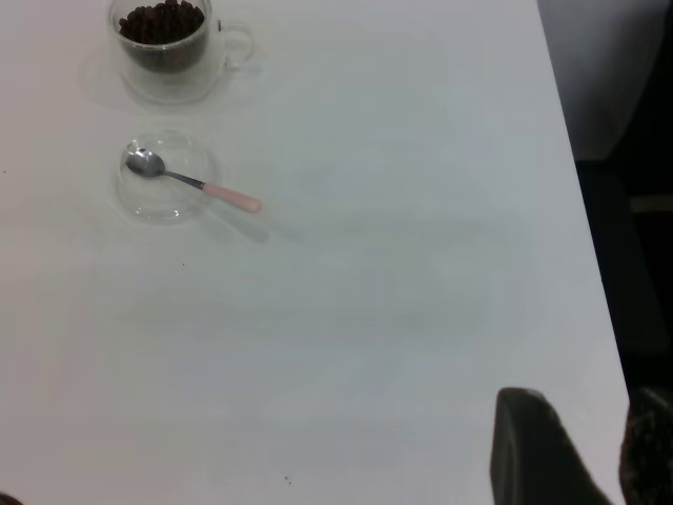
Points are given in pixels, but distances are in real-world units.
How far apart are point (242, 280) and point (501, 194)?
234 millimetres

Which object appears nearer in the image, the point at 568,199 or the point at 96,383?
the point at 96,383

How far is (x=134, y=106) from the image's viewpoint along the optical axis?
584 millimetres

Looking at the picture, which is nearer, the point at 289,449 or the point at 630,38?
the point at 289,449

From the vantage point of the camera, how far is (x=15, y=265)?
1.655ft

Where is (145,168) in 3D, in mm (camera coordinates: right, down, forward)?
(-158, -77, 550)

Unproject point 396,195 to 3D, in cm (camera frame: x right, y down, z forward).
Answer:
(5.7, -5.4, 54.9)

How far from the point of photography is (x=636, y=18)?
85.1 cm

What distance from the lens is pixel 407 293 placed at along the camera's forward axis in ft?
1.659

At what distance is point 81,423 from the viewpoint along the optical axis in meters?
0.449

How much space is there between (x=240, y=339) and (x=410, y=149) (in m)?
0.229

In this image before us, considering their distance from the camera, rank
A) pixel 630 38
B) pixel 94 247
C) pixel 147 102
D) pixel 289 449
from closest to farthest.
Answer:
1. pixel 289 449
2. pixel 94 247
3. pixel 147 102
4. pixel 630 38

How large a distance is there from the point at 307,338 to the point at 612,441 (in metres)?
0.229

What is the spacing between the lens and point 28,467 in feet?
1.423

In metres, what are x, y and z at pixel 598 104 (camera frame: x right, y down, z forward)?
(0.409, -0.235, 0.985)

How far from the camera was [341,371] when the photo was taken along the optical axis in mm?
473

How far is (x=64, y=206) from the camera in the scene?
531 mm

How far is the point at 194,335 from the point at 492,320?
9.01 inches

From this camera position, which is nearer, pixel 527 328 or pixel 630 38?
pixel 527 328

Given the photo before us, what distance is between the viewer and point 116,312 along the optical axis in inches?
19.26

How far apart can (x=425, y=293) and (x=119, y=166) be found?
0.922 feet

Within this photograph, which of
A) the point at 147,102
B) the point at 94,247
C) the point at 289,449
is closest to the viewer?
the point at 289,449

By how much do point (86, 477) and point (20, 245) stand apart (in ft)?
0.639
